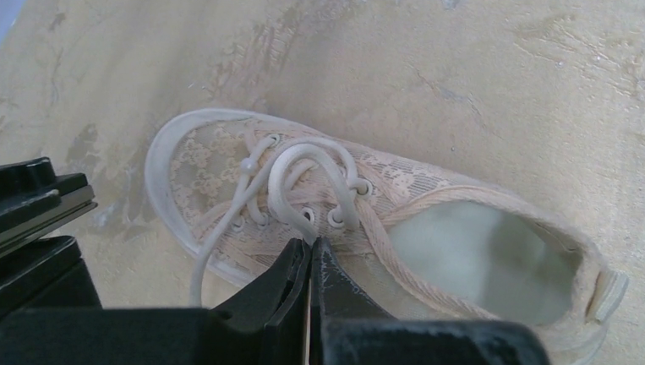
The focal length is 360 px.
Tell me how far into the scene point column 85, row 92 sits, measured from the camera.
Depth: 0.33 meters.
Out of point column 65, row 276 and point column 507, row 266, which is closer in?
Point column 65, row 276 is closer to the camera.
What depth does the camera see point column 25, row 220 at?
Approximately 0.07 meters.
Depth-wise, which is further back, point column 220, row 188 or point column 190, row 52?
Point column 190, row 52 is deeper.
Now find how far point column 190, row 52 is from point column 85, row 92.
Somewhere around 0.11 meters.
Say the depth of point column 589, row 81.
Depth: 0.20 meters.
